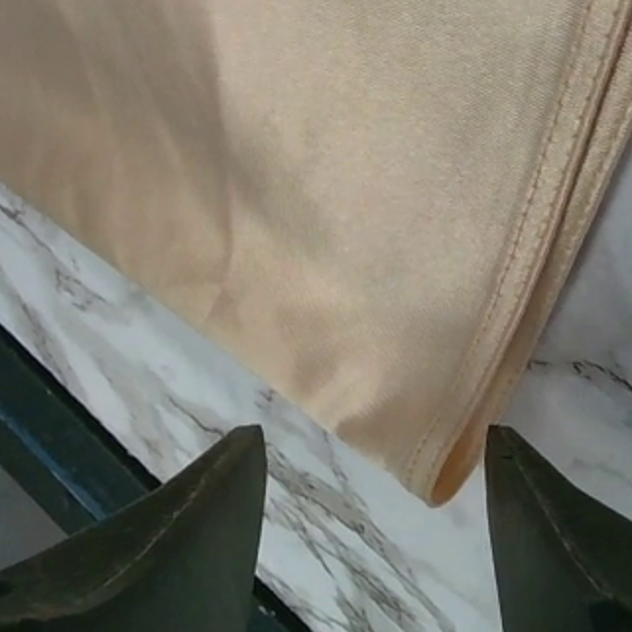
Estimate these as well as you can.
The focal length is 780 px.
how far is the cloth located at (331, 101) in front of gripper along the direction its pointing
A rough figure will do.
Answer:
Approximately 2 inches.
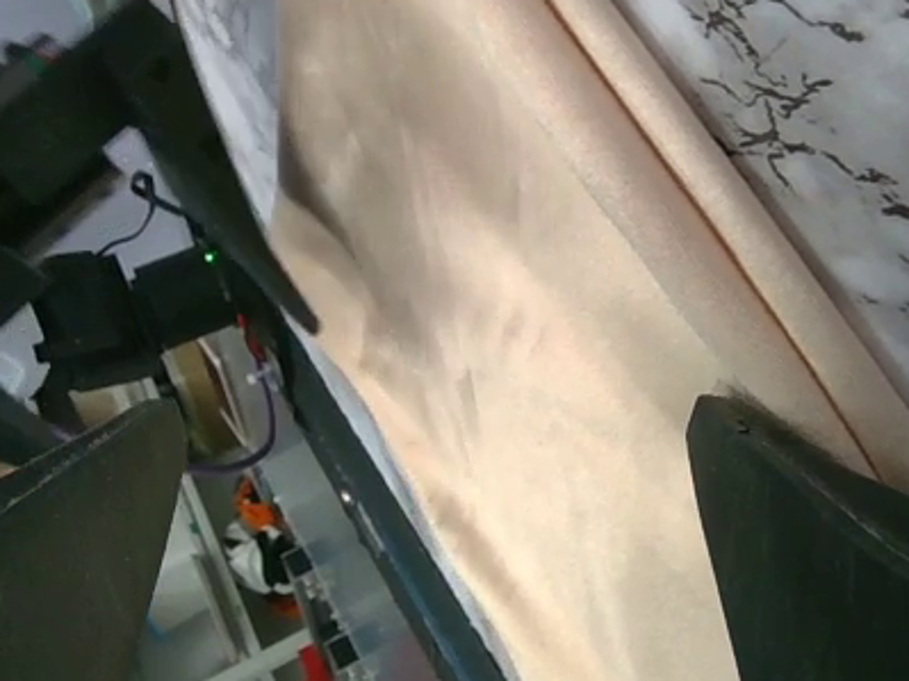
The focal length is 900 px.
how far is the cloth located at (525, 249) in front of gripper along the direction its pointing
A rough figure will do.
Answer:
Approximately 2 inches.
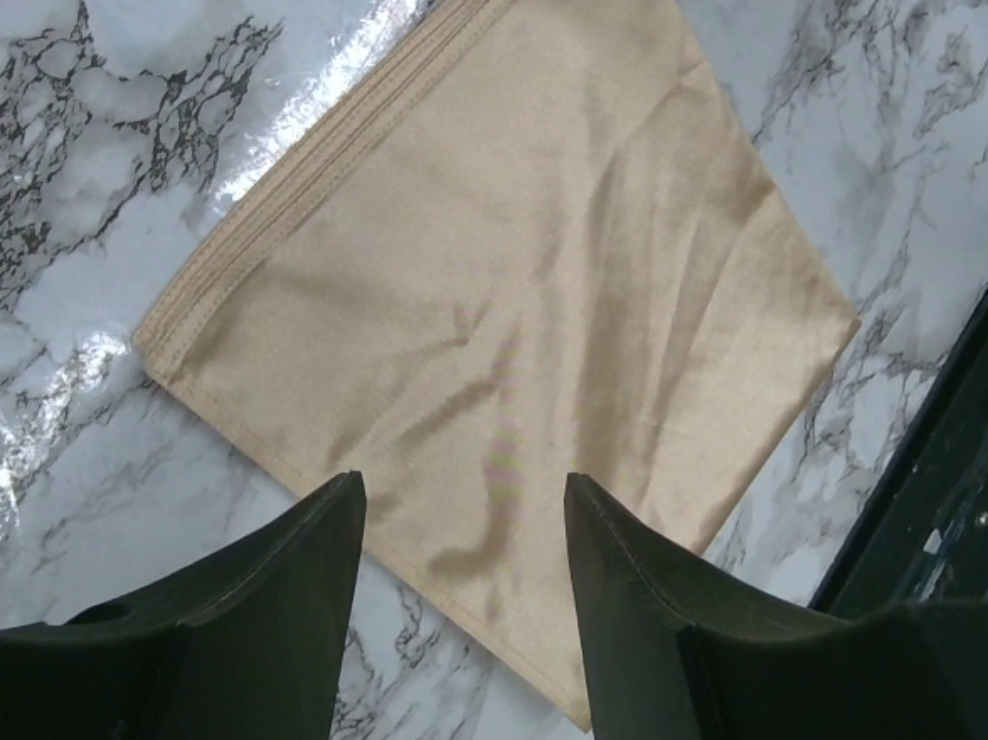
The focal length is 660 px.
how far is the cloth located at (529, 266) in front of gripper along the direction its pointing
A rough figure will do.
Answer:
Approximately 5 inches.
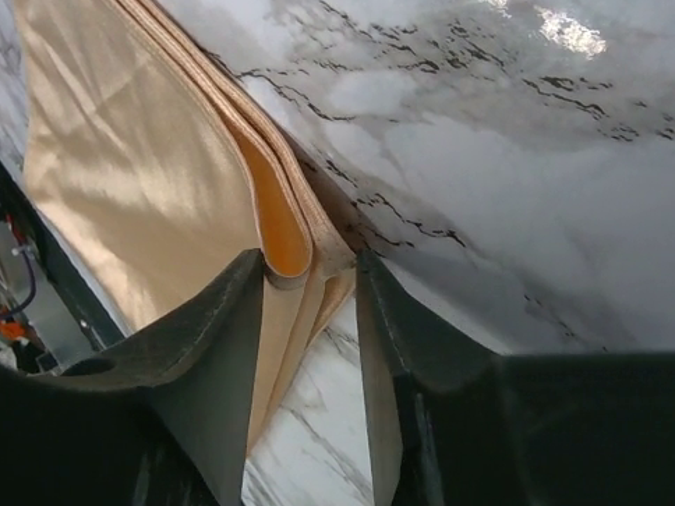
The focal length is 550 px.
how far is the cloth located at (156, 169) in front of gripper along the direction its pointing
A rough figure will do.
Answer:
Approximately 3 inches.
